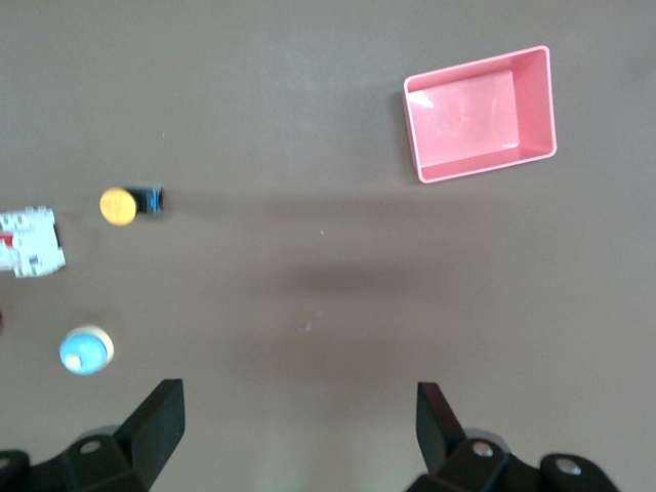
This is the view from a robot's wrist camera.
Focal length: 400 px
**If I flick the pink box at [479, 117] sideways toward whichever left-or-right border of the image is closest, does it go right or left?**
Right.

**If the yellow button at [117, 202] had to be moved to sit on the centre marker, should it go right or left?**
Right.

